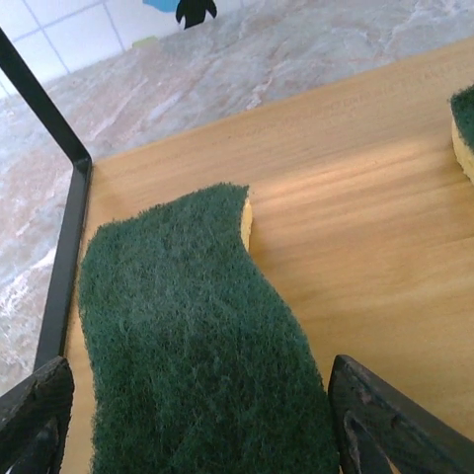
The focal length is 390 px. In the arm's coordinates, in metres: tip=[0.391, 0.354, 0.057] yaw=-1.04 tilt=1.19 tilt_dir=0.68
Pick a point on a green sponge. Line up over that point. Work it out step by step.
Green sponge: at (185, 306)
Going straight down, the gripper lands at: (241, 420)
Gap right in the image ≈ -0.008 m
Gap up in the image ≈ 0.027 m
Image right, in the arm's axes = (cos(yaw), sin(yaw)) = (cos(-1.04), sin(-1.04)) = (0.506, -0.862)
Image up, in the arm's axes = (-sin(yaw), cos(yaw)) = (0.862, 0.506)
Move = gap right × image right + gap up × image up = -0.008 × (0.506, -0.862) + 0.027 × (0.862, 0.506) = (0.019, 0.021) m
New position = tip + move = (0.391, 0.354) + (0.019, 0.021) = (0.410, 0.375) m
Distance to move = √(0.019² + 0.021²) = 0.028 m
Lined up to begin with (within 0.02 m)? 0.028 ≥ 0.02, so no
